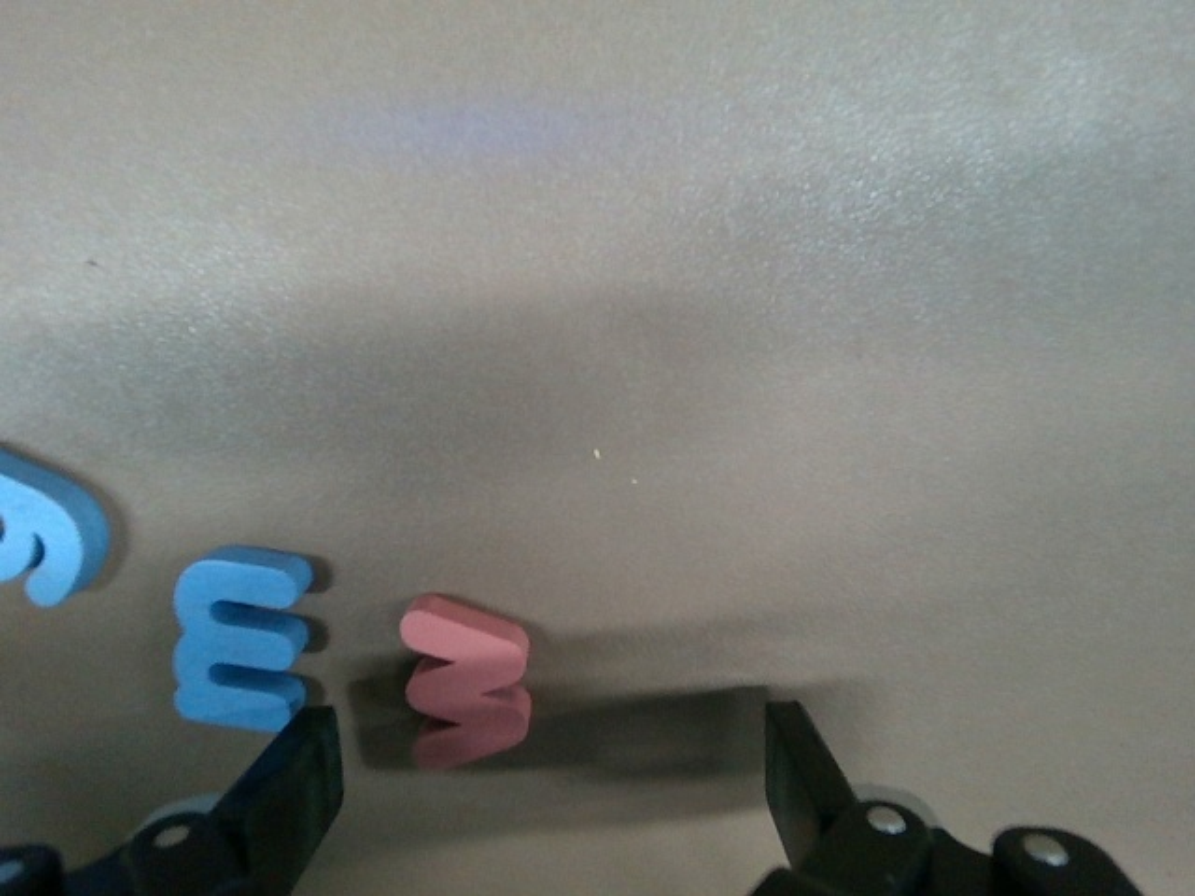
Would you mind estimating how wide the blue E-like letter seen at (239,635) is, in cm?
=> 2.5
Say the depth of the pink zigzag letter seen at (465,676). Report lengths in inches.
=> 5.7
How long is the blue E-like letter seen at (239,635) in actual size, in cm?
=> 3.8
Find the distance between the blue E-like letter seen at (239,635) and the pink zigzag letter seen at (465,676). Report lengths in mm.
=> 45
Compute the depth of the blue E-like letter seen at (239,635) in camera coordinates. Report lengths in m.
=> 0.142
